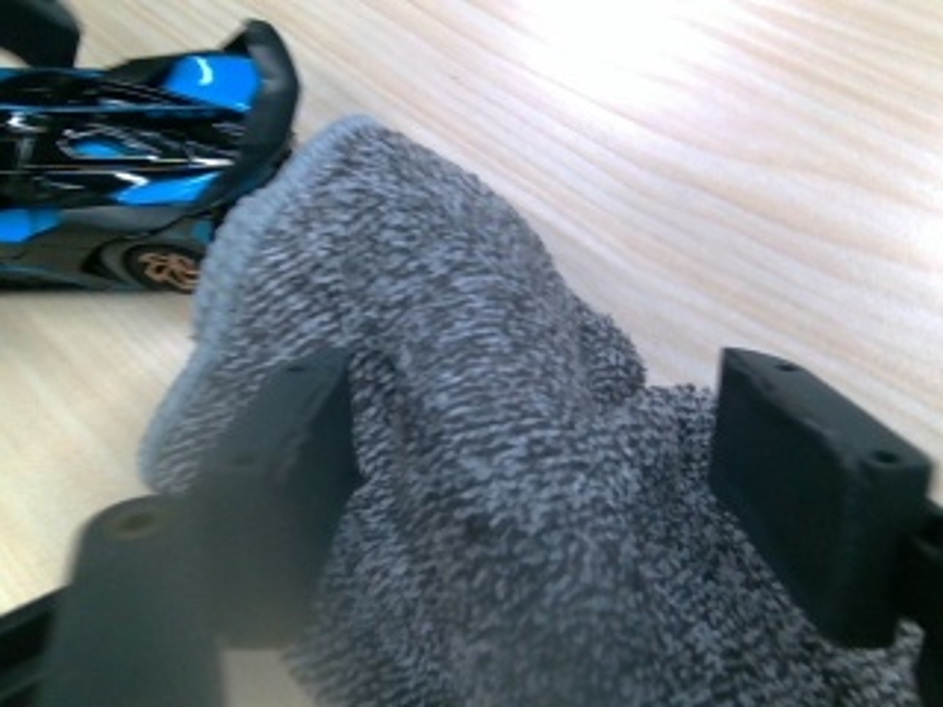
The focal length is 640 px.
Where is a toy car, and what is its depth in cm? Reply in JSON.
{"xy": [51, 178], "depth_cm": 15.4}
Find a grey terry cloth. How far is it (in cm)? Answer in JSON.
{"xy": [546, 578], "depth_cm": 7.3}
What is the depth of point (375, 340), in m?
0.095
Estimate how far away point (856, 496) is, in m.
0.069
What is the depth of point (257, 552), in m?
0.068
